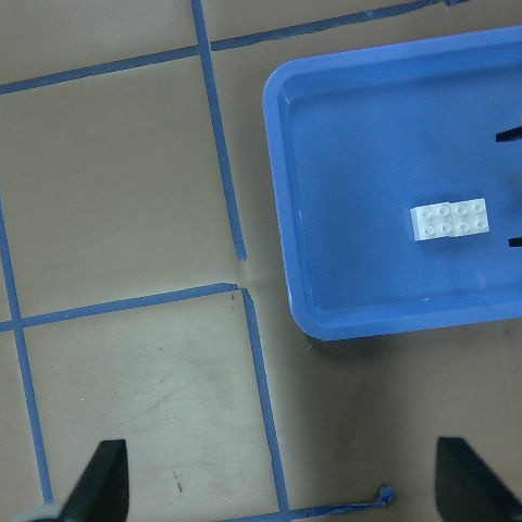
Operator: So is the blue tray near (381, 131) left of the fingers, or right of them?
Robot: Right, that's it.
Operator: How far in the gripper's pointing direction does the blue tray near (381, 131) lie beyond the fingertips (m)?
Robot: About 0.356 meters, forward only.
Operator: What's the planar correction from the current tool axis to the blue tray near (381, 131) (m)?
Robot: It's 0.122 meters to the right and 0.152 meters up in the gripper's frame.
